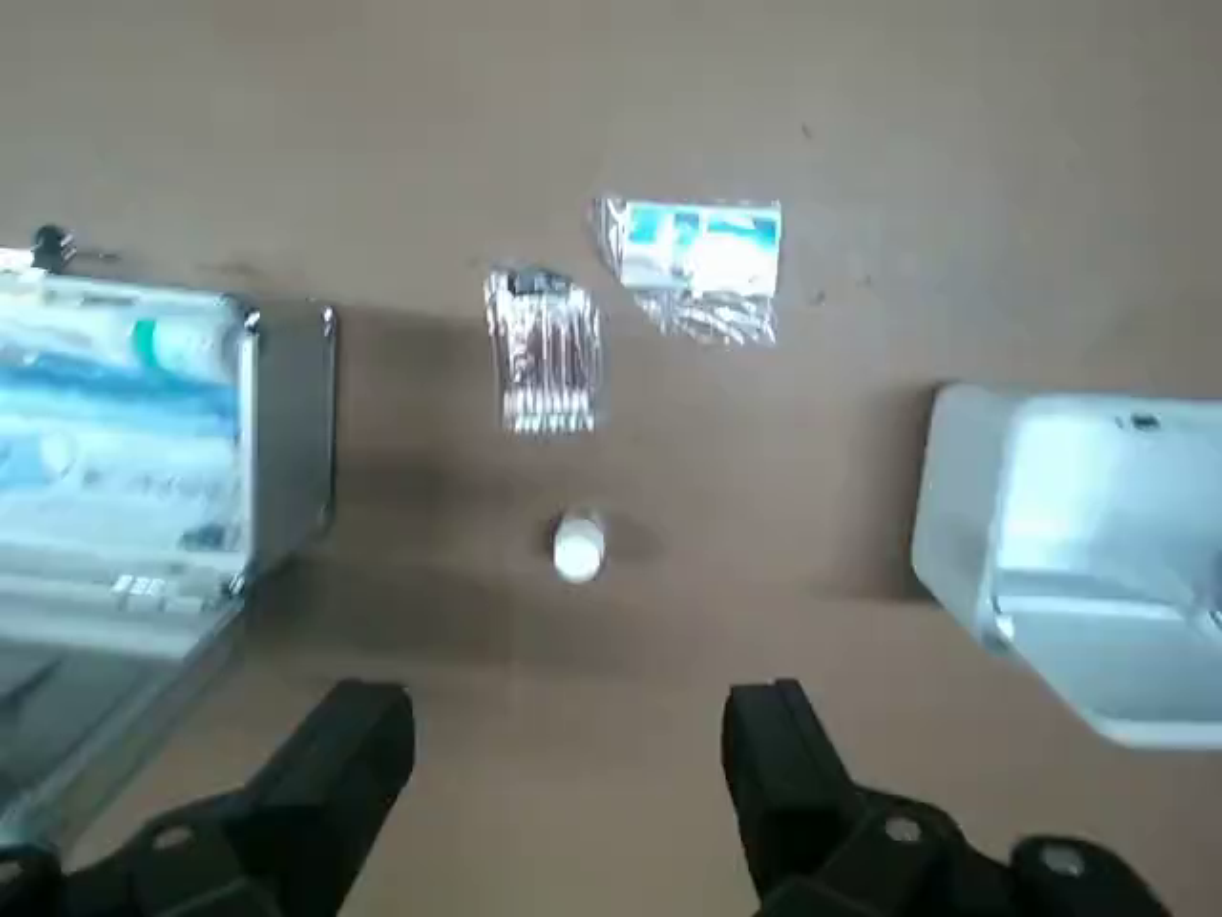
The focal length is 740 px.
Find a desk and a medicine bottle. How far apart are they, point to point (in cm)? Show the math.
Desk: at (917, 115), depth: about 45.8 cm
Medicine bottle: at (577, 547), depth: about 46.7 cm
Gap in the image plane: about 34.4 cm
Depth gap = 46.7 - 45.8 = 0.9 cm
Straight-line distance = sqrt(gap in the image plane^2 + depth gap^2) = sqrt(34.4^2 + 0.9^2) = 34.4 cm
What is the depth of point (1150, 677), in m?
0.35
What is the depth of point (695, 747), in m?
0.56
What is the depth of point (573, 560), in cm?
46.9
